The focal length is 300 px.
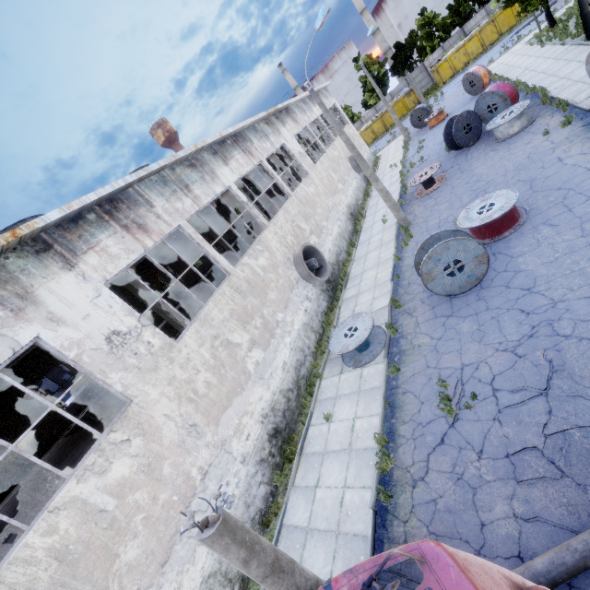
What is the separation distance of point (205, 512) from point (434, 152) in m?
26.0

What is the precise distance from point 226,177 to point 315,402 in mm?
10823

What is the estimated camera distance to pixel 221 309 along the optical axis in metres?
10.8

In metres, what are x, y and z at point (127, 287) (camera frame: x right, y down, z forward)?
(-6.77, -0.32, 11.93)

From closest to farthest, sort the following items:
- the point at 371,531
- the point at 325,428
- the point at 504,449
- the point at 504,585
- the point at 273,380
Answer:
the point at 504,585
the point at 504,449
the point at 371,531
the point at 325,428
the point at 273,380

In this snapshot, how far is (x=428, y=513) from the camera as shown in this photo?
244 inches

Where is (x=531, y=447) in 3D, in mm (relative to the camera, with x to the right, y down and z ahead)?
(4587, 2960, 5723)

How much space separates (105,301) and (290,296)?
7.66 m

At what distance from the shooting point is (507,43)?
104 feet

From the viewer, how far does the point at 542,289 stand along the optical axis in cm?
805

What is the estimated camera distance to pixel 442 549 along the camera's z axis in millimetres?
3004

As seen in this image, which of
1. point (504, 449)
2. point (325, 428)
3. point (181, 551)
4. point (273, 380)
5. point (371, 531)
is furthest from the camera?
point (273, 380)

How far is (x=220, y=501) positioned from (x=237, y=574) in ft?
5.77

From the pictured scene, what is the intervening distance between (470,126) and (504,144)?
135 inches

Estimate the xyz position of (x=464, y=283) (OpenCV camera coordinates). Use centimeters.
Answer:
(561, -38, 979)

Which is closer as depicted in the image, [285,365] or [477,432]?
[477,432]

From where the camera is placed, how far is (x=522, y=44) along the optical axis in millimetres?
27594

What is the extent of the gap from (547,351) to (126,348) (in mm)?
10471

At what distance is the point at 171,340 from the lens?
29.4 ft

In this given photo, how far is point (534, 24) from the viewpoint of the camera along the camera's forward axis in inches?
1180

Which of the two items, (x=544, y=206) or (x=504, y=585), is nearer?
(x=504, y=585)

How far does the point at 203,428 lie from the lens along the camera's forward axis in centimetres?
861

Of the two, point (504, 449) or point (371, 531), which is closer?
point (504, 449)
